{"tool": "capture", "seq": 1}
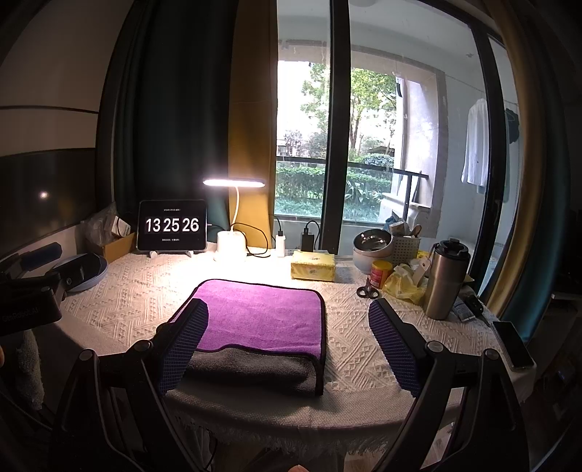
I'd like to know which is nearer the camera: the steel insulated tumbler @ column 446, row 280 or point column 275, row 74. the steel insulated tumbler @ column 446, row 280
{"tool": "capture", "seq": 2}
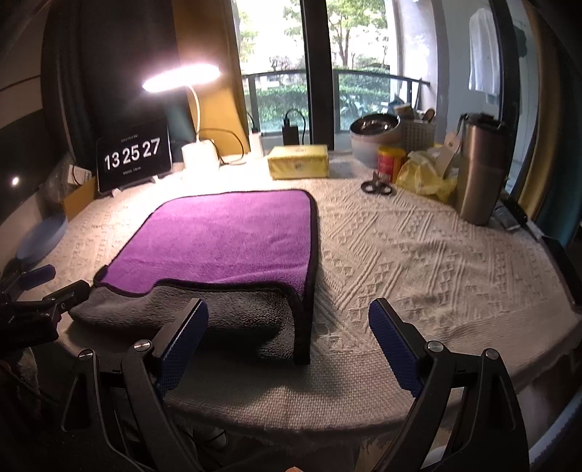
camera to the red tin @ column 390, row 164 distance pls 38.0 cm
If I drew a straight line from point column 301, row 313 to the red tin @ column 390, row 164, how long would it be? 34.5 cm
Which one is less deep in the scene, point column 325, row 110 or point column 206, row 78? point column 206, row 78
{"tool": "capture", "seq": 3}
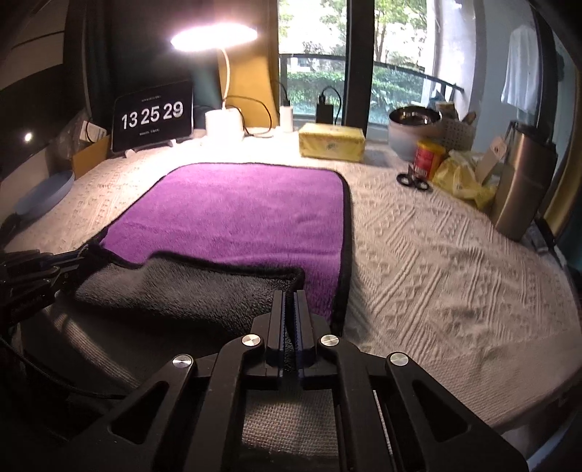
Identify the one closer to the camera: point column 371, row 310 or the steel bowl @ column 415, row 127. point column 371, row 310
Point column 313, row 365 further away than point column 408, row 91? no
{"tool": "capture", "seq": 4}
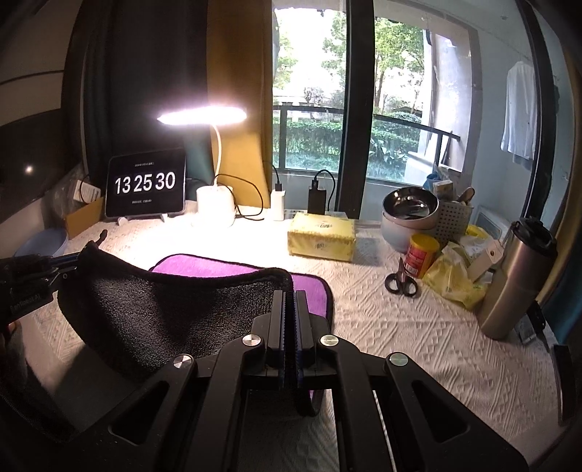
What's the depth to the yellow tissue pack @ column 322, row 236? 38.5 cm
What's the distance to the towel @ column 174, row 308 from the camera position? 15.9 cm
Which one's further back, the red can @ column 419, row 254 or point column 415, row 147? point column 415, row 147
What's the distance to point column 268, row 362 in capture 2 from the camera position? 14.9 cm
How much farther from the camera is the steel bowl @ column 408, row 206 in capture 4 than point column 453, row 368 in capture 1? 36.4 cm
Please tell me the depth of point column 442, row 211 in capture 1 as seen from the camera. 203.4 cm
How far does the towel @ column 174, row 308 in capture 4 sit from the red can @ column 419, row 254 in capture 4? 36.1 cm
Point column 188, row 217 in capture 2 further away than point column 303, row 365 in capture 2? yes
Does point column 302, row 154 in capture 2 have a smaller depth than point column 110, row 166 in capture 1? yes
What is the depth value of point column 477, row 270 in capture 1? 86.3 cm
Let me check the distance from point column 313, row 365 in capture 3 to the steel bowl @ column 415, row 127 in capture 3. 43.6 cm
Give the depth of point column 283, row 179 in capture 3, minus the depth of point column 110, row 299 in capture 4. 15.7 cm
